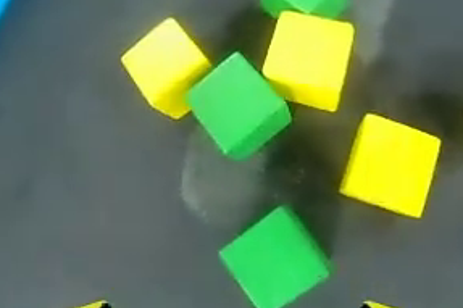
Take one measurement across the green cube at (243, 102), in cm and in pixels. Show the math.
Actual size: about 2.9 cm
Edge pixels: (207, 133), (268, 82)
Size in the image = sqrt((268 - 207)^2 + (133 - 82)^2) = 80 px
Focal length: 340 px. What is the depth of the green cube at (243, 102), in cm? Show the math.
Distance from the camera = focal length * actual size / size in the image = 340 * 2.9 / 80 = 12.3 cm
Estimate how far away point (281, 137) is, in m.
0.147
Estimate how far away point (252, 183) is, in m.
0.149
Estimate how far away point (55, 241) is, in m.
0.174
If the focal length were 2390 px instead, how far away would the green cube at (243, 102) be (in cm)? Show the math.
Distance from the camera = focal length * actual size / size in the image = 2390 * 2.9 / 80 = 86.6 cm
